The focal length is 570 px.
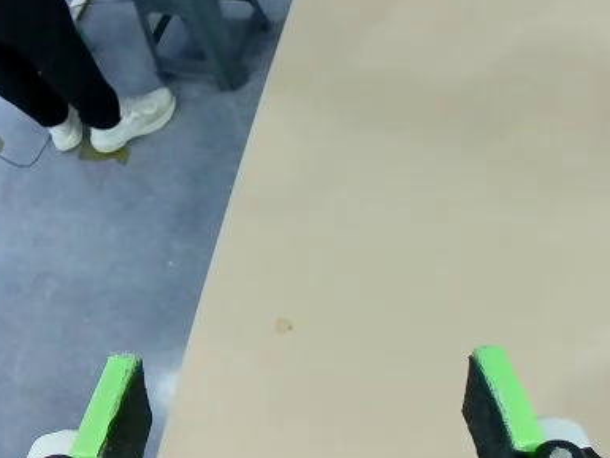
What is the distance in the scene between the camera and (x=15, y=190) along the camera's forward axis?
1.837 m

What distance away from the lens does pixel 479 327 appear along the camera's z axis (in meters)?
0.612

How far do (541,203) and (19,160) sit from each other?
5.934 feet

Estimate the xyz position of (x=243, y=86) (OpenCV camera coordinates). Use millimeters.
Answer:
(-206, -473, 1863)

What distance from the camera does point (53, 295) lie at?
167.9 centimetres

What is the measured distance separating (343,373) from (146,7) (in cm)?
136.4

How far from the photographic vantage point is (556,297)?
610mm

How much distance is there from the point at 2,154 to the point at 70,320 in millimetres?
729

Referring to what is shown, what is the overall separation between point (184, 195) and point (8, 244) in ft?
2.126

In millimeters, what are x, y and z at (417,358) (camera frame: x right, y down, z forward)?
(122, 142, 609)

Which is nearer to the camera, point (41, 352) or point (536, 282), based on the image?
point (536, 282)

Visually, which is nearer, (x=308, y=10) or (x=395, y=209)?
(x=395, y=209)

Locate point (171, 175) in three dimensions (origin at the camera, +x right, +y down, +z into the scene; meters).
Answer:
(-0.420, -0.168, 1.774)

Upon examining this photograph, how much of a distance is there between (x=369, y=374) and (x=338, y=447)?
0.087m

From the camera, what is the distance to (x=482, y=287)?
2.058ft

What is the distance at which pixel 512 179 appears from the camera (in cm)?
66.8

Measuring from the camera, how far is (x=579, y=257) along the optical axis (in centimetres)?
62.3

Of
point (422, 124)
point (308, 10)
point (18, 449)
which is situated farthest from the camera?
point (18, 449)

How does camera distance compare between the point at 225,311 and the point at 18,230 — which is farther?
the point at 18,230

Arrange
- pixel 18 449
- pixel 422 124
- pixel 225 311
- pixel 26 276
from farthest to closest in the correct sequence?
pixel 26 276 → pixel 18 449 → pixel 422 124 → pixel 225 311

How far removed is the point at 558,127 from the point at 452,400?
1.214ft

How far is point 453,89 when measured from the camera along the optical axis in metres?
0.726

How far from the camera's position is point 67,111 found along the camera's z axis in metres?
1.697
